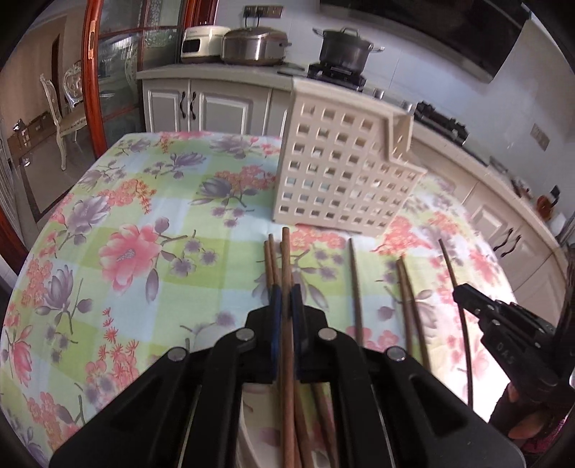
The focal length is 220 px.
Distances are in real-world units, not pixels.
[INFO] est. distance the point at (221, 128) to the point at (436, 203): 79.8 cm
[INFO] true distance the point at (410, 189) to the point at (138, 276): 28.8 cm
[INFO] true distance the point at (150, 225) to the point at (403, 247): 31.5 cm
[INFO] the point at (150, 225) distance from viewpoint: 21.5 cm
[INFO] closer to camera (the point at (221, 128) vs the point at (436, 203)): the point at (436, 203)
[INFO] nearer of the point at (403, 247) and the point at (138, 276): the point at (138, 276)
